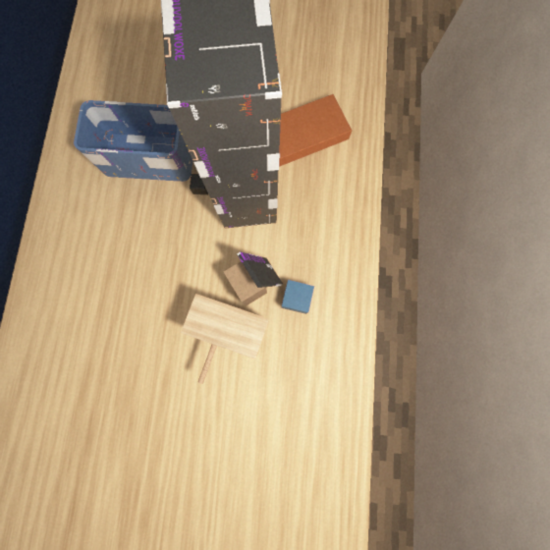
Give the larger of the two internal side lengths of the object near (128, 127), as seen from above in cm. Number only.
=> 12.3
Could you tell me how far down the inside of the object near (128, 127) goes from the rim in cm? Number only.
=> 6.7
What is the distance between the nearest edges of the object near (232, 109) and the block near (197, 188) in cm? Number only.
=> 1.5
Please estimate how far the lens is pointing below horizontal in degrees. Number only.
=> 80
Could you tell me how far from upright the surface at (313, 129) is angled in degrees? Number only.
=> 90
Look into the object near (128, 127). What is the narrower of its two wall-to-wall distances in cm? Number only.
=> 6.3
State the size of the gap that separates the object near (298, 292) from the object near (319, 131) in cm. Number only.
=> 17.1
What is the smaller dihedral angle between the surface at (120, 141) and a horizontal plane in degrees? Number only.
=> 0
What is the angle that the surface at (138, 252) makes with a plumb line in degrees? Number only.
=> 90
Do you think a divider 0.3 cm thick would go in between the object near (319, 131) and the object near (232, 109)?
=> Yep.
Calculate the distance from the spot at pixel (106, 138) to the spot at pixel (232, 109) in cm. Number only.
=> 34.4
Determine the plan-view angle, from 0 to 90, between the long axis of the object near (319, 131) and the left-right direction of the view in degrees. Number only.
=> 23
